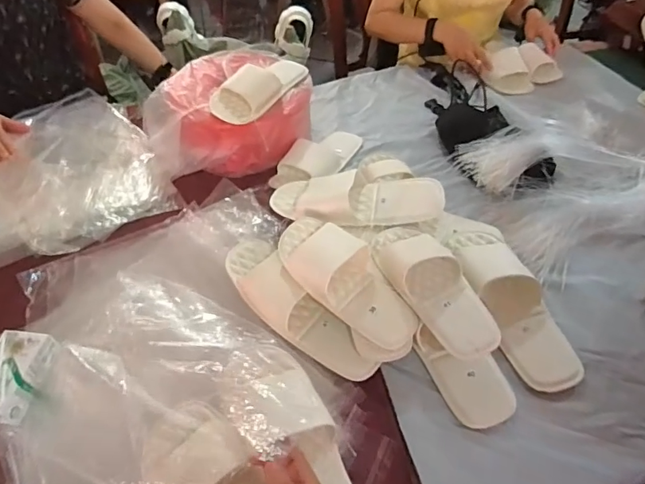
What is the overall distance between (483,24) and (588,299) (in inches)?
33.09

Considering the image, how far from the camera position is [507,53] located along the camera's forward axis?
3.298 feet

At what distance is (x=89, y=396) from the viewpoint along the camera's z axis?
1.781 ft

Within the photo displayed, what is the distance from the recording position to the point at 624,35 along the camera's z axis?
1125mm

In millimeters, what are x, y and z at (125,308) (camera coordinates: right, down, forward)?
(-258, 86, 601)

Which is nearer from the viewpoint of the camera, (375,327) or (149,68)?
(375,327)

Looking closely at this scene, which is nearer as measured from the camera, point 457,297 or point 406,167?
point 457,297

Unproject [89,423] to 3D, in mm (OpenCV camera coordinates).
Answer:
(-268, 209, 530)

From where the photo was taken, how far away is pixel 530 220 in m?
0.747

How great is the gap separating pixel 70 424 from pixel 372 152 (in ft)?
2.174

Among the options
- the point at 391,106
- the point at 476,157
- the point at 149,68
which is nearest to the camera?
the point at 476,157

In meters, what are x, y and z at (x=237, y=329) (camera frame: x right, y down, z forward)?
(-0.108, 0.111, 0.584)

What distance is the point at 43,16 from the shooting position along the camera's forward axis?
3.387ft

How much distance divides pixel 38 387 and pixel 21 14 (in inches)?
33.36

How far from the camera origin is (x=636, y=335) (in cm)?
61.3

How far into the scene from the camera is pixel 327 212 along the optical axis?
26.70 inches

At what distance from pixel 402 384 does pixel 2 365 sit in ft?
1.653

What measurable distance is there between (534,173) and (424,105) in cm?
32.4

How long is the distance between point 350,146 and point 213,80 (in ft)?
0.965

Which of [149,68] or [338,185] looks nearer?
[338,185]

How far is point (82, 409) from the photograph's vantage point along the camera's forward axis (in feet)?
1.762

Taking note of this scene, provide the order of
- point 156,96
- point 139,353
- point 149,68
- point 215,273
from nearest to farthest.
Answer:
point 139,353
point 215,273
point 156,96
point 149,68

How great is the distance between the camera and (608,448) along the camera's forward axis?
0.516 m
